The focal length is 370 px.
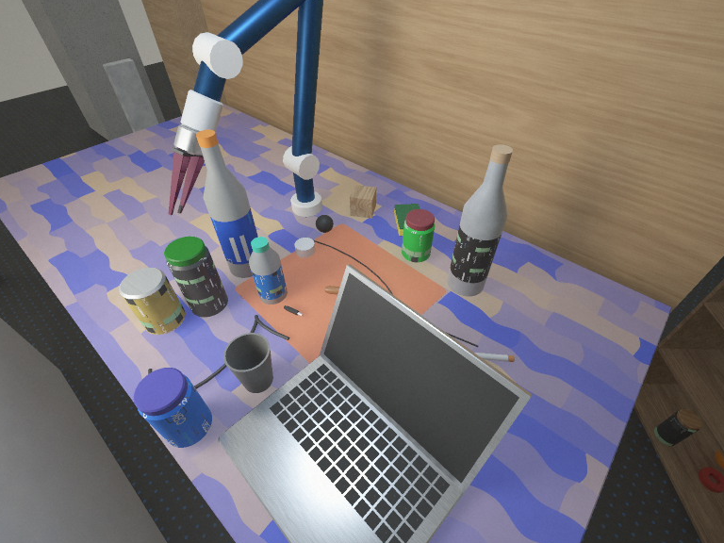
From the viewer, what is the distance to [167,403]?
475 mm

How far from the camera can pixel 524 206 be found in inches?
34.02

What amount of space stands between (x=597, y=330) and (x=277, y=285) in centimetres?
61.0

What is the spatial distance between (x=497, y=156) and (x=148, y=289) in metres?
0.60

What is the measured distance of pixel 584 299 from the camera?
747mm

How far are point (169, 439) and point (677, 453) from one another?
5.148 ft

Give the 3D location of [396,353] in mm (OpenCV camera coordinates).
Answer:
(50, 117, 531)

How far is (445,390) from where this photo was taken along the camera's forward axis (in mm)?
487

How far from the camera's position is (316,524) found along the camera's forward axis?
1.554 ft

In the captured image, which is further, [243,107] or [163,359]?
[243,107]

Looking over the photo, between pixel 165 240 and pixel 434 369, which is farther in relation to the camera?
pixel 165 240

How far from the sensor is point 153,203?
0.99 meters

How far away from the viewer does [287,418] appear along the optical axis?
56.9 cm

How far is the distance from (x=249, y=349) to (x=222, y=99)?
5.037 feet

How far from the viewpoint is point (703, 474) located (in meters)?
1.19

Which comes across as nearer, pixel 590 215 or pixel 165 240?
pixel 590 215

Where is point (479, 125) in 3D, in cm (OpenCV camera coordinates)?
(26.4, -32.7, 83.2)
